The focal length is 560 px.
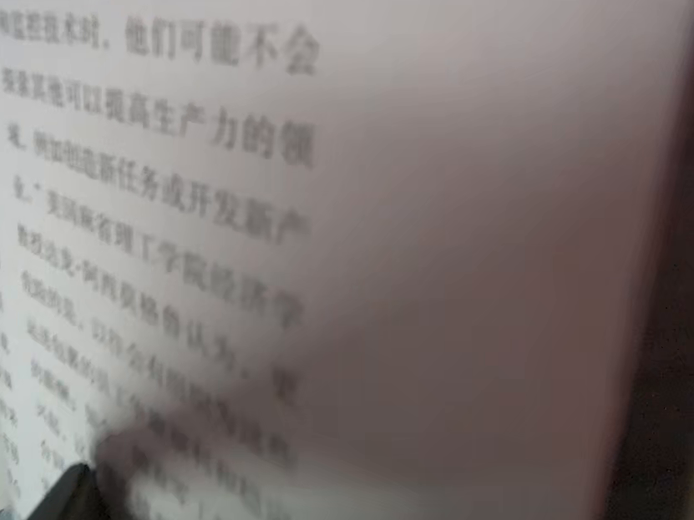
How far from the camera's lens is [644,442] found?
0.096 metres

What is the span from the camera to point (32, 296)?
0.094 metres

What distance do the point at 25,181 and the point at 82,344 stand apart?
0.026 metres

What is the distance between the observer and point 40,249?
0.086 meters

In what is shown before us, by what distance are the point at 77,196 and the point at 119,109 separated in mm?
18

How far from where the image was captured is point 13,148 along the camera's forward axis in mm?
81

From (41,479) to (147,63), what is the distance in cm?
9.1

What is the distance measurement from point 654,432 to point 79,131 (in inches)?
3.60

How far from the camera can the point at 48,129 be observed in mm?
72

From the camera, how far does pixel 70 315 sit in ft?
0.278

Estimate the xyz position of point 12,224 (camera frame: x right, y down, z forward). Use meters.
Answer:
(-0.059, -0.006, 0.091)

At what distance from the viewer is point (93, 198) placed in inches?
2.80

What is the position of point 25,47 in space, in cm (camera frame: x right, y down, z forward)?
(-4.5, -2.7, 6.9)

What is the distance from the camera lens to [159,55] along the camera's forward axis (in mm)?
56

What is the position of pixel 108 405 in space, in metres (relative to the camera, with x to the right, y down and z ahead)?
(-0.037, 0.021, 0.084)

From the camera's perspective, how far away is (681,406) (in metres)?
0.092
